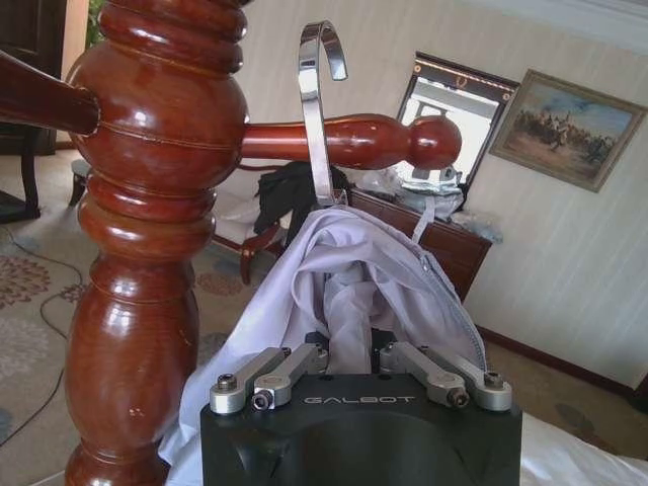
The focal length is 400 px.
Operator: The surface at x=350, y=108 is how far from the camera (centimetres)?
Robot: 315 centimetres
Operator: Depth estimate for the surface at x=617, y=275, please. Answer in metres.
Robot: 3.00 metres
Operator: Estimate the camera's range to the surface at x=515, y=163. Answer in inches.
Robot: 117 inches
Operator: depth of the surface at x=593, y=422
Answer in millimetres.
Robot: 2736 millimetres
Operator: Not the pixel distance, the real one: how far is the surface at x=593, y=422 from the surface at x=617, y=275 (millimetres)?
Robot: 1093 millimetres
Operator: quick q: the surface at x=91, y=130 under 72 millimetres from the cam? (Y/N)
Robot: N
